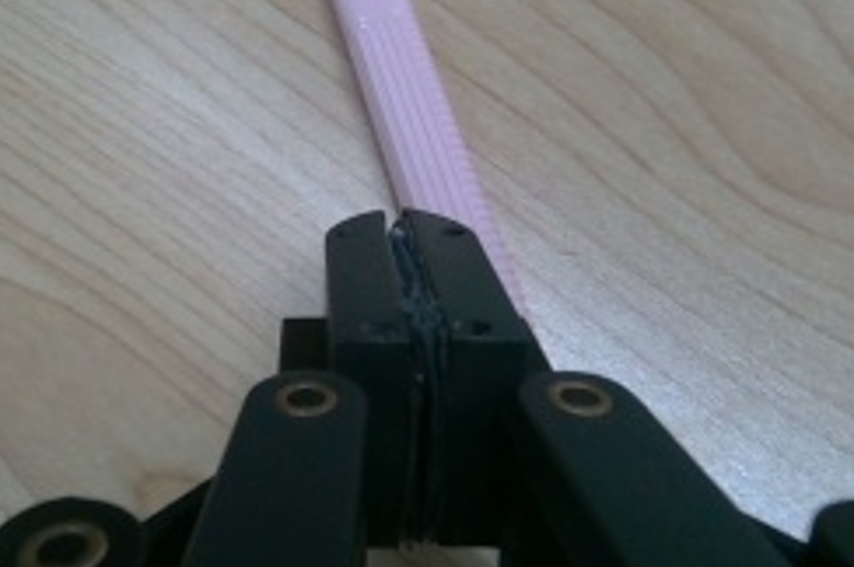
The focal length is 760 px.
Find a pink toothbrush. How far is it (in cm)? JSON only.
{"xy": [435, 183], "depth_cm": 10.6}
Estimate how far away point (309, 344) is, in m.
0.09
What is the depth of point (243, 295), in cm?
11.9
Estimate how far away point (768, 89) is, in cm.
12.3
